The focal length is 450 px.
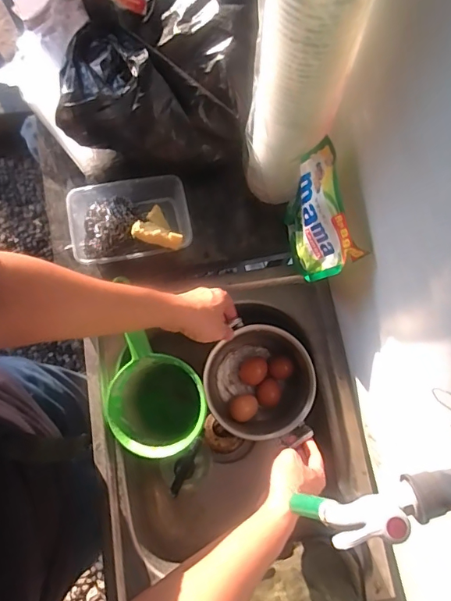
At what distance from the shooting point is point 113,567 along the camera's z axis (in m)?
0.600

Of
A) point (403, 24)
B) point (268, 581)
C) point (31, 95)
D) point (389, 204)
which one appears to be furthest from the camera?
point (31, 95)

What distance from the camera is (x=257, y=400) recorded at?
77.6cm

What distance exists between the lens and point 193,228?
69.8 cm

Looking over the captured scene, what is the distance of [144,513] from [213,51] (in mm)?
686

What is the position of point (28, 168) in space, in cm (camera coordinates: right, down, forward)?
(-63.8, -42.8, 144.6)

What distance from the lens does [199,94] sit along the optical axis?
24.54 inches

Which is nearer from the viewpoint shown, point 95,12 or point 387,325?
point 387,325

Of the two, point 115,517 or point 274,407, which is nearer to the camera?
point 115,517

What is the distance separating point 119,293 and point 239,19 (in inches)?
17.23

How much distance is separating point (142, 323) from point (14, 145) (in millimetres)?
1214

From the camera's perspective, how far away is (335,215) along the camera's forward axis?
0.511m

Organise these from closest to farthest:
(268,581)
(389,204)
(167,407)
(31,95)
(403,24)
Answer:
(403,24) < (389,204) < (268,581) < (31,95) < (167,407)

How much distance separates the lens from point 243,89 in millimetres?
619

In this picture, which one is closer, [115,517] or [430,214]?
[430,214]

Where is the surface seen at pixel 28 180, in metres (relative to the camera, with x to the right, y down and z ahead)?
(-0.638, -0.388, 1.444)

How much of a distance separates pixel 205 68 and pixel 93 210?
25.6cm

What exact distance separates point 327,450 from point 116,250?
1.420 feet

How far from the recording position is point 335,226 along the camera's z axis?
51.5cm

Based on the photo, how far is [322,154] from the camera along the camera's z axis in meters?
0.524

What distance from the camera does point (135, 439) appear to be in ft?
2.145

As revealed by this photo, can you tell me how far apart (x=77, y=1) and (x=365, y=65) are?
1.834ft

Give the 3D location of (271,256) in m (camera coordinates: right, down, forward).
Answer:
(0.075, -0.071, 0.717)
